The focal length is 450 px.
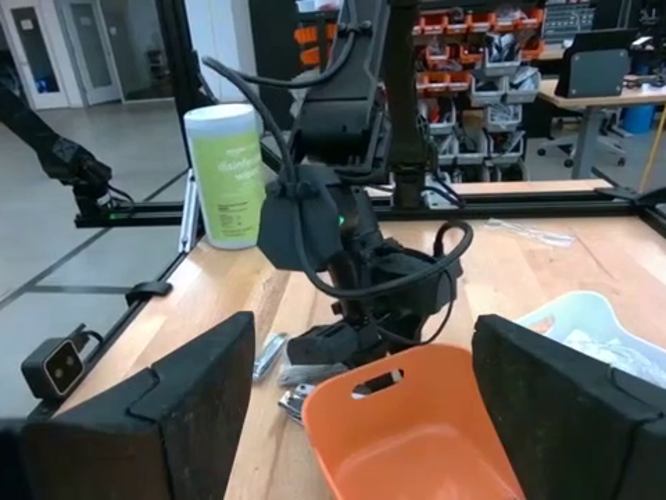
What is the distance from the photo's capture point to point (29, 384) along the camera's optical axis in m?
0.409

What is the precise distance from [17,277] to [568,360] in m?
2.897

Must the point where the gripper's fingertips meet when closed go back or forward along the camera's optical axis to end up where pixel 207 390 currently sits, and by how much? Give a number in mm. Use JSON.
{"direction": "back", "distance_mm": 37}

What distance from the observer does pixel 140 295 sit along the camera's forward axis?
595 mm

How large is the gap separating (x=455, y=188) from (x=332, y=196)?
0.579 m

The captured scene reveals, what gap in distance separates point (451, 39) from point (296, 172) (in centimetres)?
205.3

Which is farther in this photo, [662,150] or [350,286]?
[662,150]

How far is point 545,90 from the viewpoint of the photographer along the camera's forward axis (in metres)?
2.131

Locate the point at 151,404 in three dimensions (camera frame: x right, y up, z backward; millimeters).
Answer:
(-25, -21, -61)

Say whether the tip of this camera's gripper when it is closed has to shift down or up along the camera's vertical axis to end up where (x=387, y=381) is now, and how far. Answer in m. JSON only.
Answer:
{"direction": "down", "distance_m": 0.087}

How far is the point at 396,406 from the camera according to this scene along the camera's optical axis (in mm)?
360

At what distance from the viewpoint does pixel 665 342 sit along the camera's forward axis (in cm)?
45.8

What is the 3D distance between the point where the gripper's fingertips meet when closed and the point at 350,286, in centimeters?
26.2

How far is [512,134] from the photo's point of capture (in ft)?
7.014

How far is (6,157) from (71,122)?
0.805 m

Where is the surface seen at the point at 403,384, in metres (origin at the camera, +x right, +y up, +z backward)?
(0.055, -0.107, -0.358)

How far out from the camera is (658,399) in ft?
0.212

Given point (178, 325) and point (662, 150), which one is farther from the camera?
point (662, 150)

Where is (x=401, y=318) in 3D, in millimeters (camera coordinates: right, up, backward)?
(58, -58, -381)

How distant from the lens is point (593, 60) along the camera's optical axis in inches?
74.94

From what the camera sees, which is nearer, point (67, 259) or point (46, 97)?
point (67, 259)

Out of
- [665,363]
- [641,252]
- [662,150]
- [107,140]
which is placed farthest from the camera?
[107,140]

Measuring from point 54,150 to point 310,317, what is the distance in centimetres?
56.2

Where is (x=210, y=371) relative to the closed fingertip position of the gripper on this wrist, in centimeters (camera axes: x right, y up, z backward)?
(-2.7, -0.2, 3.5)

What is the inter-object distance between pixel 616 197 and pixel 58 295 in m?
2.359

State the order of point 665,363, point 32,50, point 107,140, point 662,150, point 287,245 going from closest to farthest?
point 287,245, point 665,363, point 662,150, point 107,140, point 32,50

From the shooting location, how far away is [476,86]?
2.115 m
